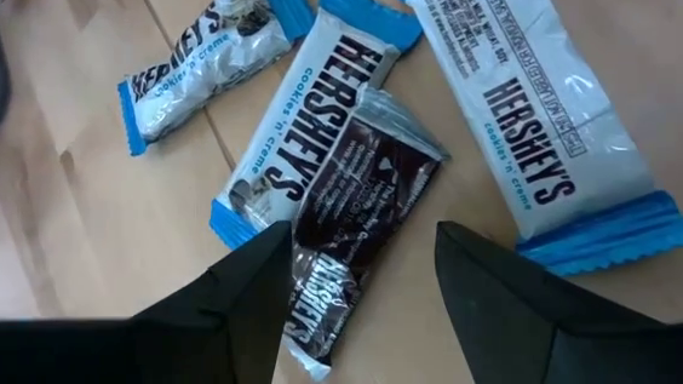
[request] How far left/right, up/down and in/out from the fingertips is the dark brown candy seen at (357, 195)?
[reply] Left: 0.3 cm / up: 1.1 cm / forward: 0.4 cm.
